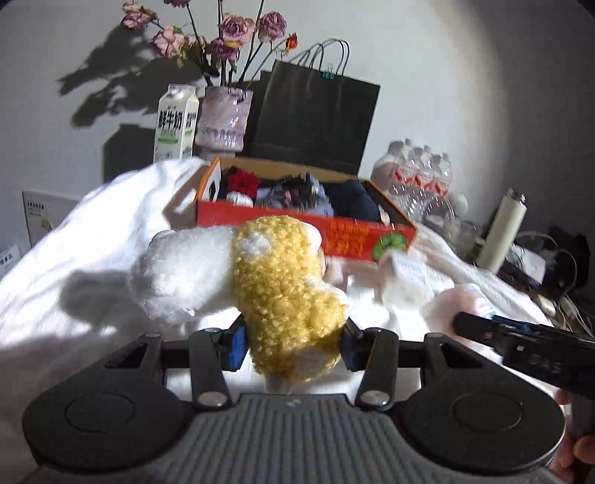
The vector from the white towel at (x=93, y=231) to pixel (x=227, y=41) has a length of 0.40 metres.
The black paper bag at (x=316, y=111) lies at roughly 0.55 metres from the camera.
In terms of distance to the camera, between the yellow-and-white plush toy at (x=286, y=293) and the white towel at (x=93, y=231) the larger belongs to the white towel.
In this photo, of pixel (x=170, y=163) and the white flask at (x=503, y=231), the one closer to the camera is pixel (x=170, y=163).
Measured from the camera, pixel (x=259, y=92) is 0.59 metres away.
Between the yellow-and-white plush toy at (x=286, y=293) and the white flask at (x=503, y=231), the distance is 0.60 metres.
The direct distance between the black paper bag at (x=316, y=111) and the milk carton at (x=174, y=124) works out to 0.30 metres.
